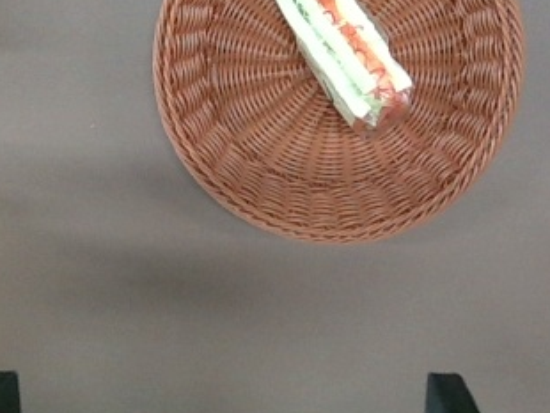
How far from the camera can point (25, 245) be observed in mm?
647

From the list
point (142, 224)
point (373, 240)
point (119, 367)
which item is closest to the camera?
point (373, 240)

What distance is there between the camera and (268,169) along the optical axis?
606mm

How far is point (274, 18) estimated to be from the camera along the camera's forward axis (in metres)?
0.571

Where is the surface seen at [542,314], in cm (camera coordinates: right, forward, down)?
(25.1, 65.1, 10.1)

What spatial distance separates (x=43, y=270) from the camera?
0.654 metres

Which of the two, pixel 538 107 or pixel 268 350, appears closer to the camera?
pixel 538 107

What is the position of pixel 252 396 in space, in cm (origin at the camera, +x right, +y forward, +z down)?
(-2.2, 68.4, 18.4)

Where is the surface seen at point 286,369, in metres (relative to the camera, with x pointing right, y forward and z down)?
(0.011, 0.675, 0.156)

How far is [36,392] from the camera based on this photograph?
2.262 feet

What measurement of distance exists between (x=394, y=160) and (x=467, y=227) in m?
0.098

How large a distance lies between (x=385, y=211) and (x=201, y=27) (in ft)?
0.719

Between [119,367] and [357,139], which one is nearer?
[357,139]

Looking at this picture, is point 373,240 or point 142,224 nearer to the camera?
point 373,240

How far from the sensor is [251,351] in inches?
26.41

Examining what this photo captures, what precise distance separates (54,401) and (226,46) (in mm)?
389

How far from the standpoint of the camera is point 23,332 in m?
0.672

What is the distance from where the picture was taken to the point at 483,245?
634 mm

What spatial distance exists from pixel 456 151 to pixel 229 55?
8.19 inches

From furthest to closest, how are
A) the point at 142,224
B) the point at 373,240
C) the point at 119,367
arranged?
the point at 119,367, the point at 142,224, the point at 373,240

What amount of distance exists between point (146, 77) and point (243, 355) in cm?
27.9

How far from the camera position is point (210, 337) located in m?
0.668

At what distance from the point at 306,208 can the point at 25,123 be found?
263mm
